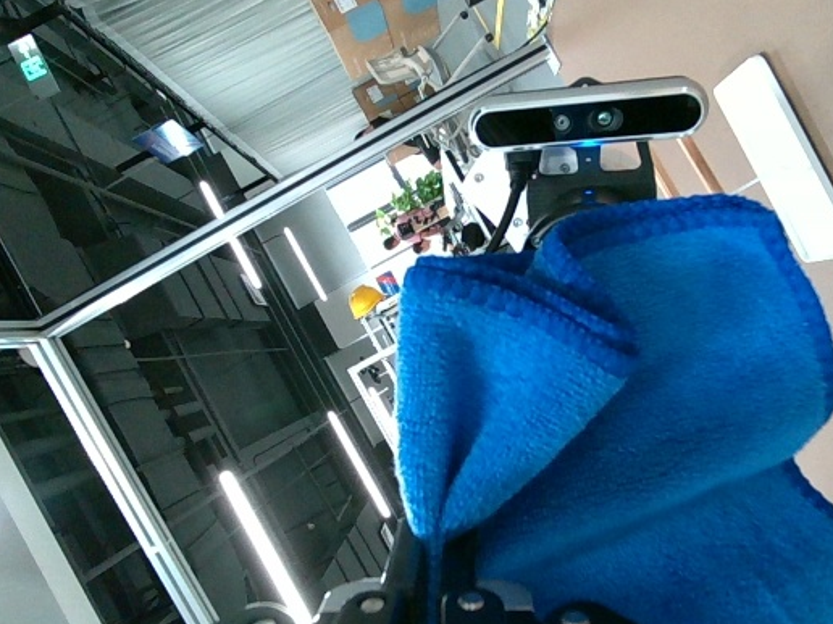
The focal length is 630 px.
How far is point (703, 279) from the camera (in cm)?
16.6
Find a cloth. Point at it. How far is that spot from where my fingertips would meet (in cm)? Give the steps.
Where the fingertips would meet: pixel (437, 552), depth ≈ 16.4 cm
Cloth: pixel (615, 391), depth ≈ 14.4 cm
Ahead = object depth − fingertip depth = 14.4 − 16.4 = -2.0 cm
Right of the fingertips ≈ 4.2 cm
Down from the fingertips ≈ -4.5 cm
Distance = √(ahead² + right² + down²) = √((-2.0)² + 4.2² + (-4.5)²) = 6.5 cm
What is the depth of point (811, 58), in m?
0.603
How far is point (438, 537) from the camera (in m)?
0.142
